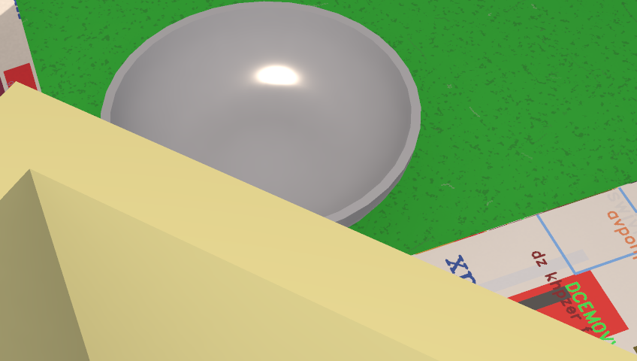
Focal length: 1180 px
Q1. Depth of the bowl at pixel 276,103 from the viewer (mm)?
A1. ~402 mm

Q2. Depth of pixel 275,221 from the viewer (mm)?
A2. ~161 mm

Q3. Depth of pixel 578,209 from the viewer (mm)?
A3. ~361 mm

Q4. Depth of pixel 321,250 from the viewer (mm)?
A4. ~157 mm

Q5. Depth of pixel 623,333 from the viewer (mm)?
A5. ~333 mm

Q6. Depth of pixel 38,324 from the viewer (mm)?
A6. ~187 mm

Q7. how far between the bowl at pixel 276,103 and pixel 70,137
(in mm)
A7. ~233 mm

